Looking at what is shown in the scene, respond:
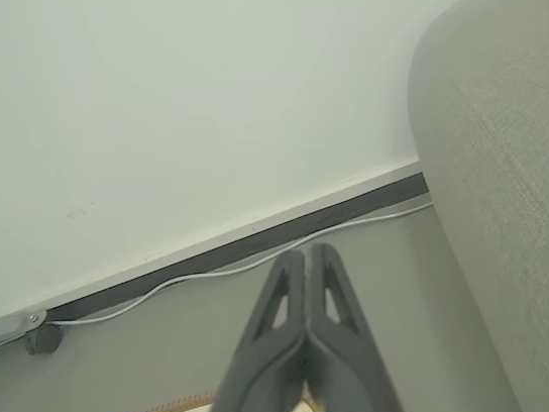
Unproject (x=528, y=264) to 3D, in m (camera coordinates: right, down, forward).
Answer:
(0.144, 0.033, 0.276)

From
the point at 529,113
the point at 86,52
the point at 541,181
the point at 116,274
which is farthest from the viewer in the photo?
the point at 116,274

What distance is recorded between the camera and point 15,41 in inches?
27.16

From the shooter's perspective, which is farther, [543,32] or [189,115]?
[189,115]

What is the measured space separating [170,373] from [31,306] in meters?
0.39

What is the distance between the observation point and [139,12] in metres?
0.67

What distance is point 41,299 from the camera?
1003mm

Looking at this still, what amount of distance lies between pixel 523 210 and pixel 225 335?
60.4cm

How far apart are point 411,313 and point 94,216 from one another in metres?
0.56

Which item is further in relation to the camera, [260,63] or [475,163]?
[260,63]

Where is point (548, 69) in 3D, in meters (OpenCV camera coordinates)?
(0.186, -0.094, 0.329)

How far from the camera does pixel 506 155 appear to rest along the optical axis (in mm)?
317

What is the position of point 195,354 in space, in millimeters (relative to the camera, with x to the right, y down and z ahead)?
(-131, 239, 803)

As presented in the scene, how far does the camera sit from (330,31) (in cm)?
69.1

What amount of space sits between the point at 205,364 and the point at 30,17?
21.69 inches

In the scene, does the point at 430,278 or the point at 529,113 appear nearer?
the point at 529,113

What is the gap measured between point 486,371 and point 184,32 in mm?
584

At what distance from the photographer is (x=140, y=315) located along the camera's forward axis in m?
0.94

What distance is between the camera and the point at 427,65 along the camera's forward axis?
0.49 m

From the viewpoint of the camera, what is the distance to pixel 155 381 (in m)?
0.80

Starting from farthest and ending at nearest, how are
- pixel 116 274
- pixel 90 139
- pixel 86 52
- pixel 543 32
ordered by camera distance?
pixel 116 274
pixel 90 139
pixel 86 52
pixel 543 32

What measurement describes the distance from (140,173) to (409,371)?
0.52 m

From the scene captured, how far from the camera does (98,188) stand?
844mm
